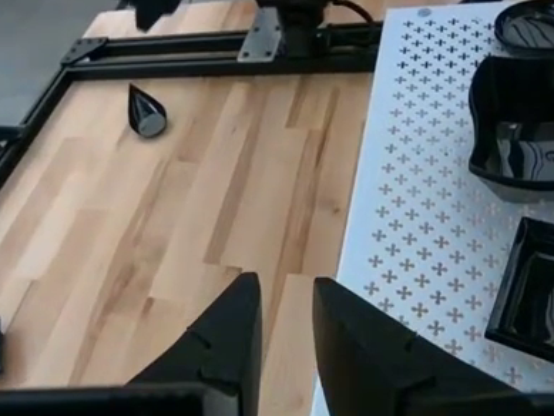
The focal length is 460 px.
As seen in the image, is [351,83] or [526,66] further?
[351,83]

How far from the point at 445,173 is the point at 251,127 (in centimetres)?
31.6

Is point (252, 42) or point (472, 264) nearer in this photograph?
point (472, 264)

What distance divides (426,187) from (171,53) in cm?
51.9

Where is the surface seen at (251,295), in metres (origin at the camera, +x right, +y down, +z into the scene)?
(-0.005, 0.017, 0.091)

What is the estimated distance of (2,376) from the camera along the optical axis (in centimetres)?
41.9

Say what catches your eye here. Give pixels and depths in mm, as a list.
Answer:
- white board [430, 181]: 272 mm

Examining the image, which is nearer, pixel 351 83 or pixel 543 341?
pixel 543 341

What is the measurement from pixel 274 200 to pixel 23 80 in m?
2.391

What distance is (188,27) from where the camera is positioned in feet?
2.334

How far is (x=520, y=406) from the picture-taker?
39 mm

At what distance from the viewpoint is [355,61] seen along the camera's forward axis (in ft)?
1.854

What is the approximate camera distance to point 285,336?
1.292 feet

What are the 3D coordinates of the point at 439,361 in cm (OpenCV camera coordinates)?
(2.3, 2.2, 6.8)

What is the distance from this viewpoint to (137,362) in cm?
40.4

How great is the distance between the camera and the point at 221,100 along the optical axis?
59.4 cm

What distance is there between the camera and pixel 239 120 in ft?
1.854

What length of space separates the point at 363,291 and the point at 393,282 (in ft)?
0.052
